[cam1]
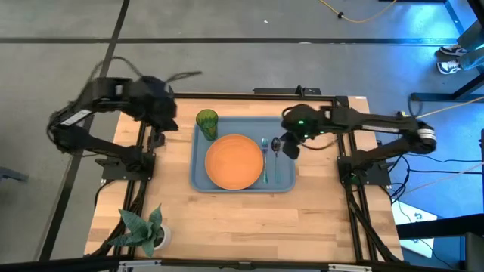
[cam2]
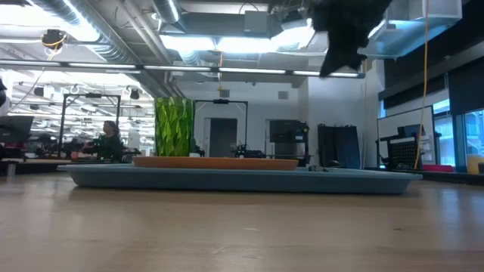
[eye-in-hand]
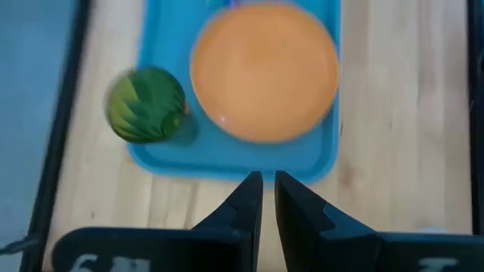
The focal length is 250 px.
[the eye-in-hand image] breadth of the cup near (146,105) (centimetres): 9.0
